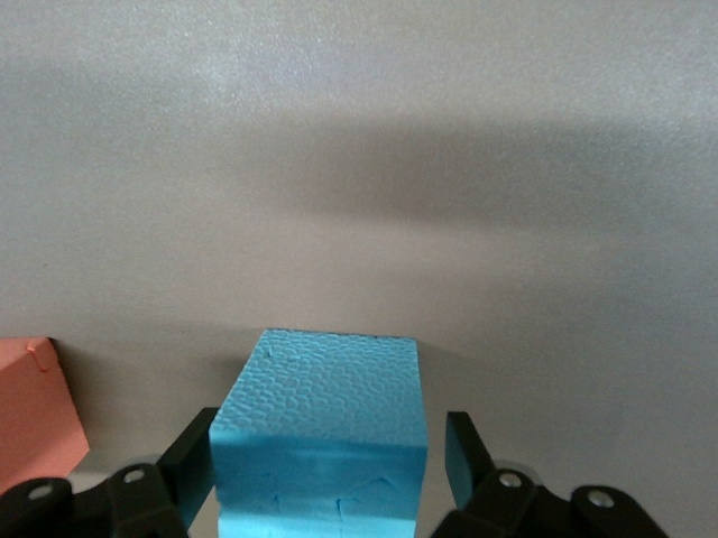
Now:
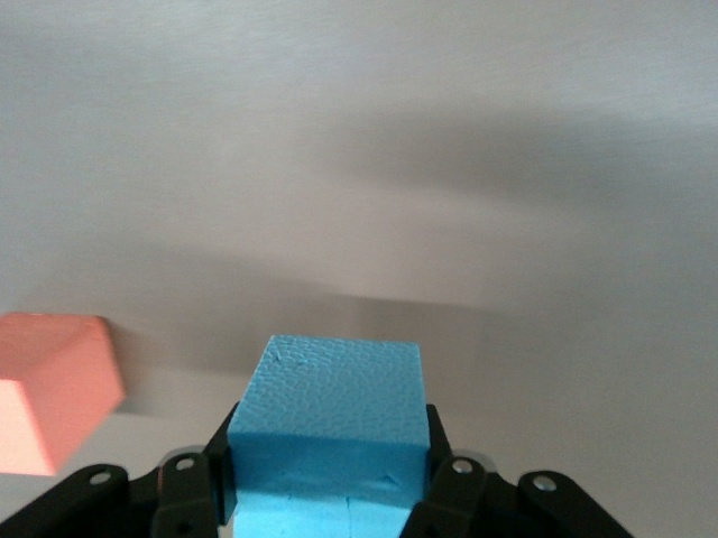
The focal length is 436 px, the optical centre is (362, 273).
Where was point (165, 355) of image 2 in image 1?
[144, 389]
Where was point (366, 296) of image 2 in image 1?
[432, 286]
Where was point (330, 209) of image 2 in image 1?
[378, 154]
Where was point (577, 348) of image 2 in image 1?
out of view
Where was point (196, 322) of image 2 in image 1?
[186, 338]
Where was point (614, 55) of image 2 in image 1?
out of view
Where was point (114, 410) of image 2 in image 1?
[78, 470]
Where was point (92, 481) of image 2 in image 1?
on the gripper
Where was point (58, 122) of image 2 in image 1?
out of view
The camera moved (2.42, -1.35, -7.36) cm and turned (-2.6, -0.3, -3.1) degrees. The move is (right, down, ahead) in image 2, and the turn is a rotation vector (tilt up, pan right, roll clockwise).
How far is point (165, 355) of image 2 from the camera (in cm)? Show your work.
Same point in image 1: (144, 389)
Lens distortion: small
Without the rotation = (144, 389) rotated by (2.6, 0.3, 3.1) degrees = (144, 356)
Disparity in x = 144 - 165 = -21 px
Pixels from centre = 144 - 362 = -218 px
Depth = (focal length * move right - pixels from centre * move ahead) / disparity = (436 * 2.42 - (-218) * (-7.36)) / (-21) = (1055.12 - 1604.48) / (-21) = -549.36 / (-21) = 26.2 cm
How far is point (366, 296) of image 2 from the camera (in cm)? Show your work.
Same point in image 1: (432, 286)
Lens distortion: small
Without the rotation = (432, 286) rotated by (2.6, 0.3, 3.1) degrees = (434, 270)
Disparity in x = 434 - 366 = 68 px
Pixels from centre = 434 - 362 = 72 px
Depth = (focal length * move right - pixels from centre * move ahead) / disparity = (436 * 2.42 - 72 * (-7.36)) / 68 = (1055.12 - (-529.92)) / 68 = 1585.04 / 68 = 23.3 cm
